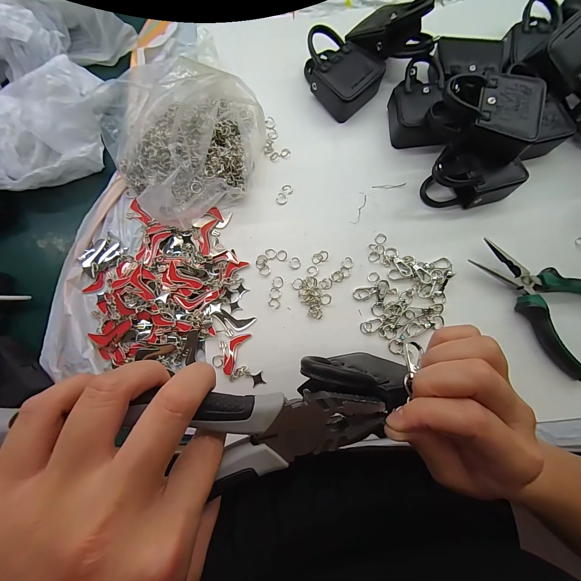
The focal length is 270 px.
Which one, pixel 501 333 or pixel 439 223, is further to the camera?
pixel 439 223

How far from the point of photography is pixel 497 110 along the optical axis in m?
0.27

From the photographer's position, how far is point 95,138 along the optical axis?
0.34 metres

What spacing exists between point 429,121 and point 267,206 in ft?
0.67

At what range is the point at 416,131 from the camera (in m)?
0.31

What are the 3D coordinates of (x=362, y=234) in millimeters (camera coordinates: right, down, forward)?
(83, -65, 316)

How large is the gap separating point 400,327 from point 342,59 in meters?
0.33

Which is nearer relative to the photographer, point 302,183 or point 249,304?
point 249,304

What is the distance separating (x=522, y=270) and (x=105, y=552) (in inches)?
14.94

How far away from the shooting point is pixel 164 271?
0.30m

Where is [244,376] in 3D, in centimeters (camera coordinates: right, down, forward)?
(-4.8, 8.9, 28.2)

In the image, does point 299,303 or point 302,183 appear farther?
point 302,183

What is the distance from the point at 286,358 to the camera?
288mm

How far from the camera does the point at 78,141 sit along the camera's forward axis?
0.33 meters

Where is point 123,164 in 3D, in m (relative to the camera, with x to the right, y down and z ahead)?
(-0.191, -0.144, 0.312)

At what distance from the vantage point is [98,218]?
1.059ft

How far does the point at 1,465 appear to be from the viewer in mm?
99

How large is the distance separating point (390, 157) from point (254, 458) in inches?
13.79

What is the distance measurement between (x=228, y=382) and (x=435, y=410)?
20.0 cm

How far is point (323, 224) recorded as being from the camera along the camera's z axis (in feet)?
1.05

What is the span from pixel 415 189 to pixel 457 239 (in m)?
0.08
